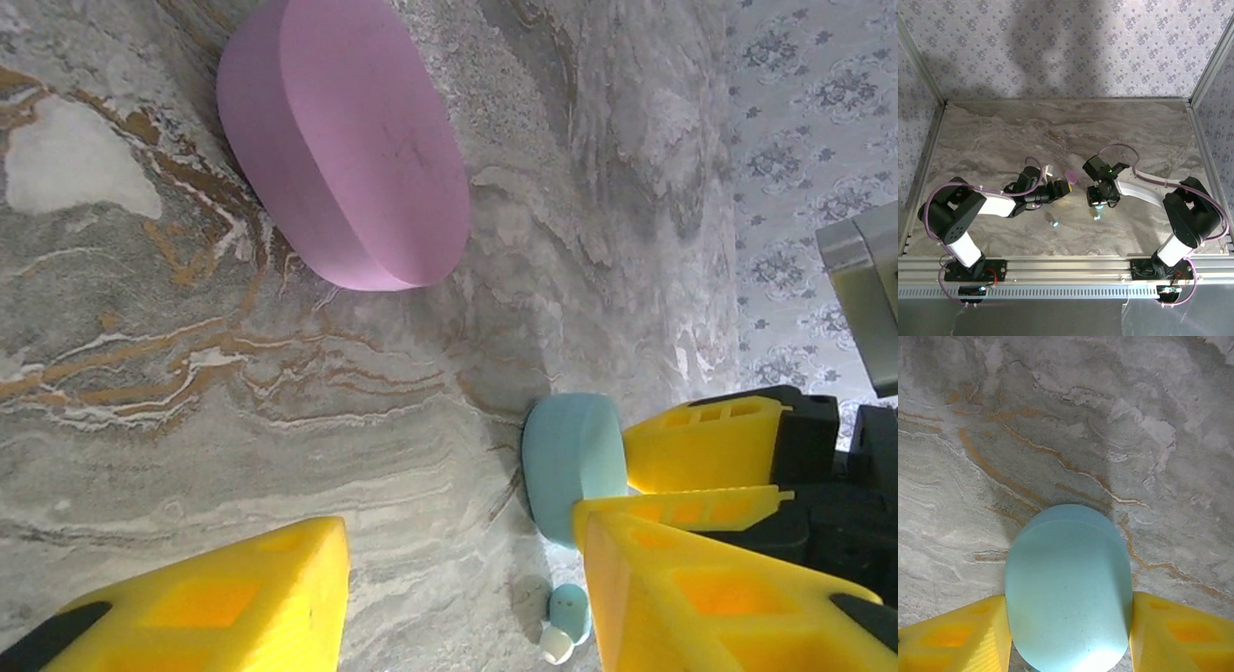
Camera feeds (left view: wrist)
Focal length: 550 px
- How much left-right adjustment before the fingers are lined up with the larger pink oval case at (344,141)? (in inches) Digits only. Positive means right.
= -0.8
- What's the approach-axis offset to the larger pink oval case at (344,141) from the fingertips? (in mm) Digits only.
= 30
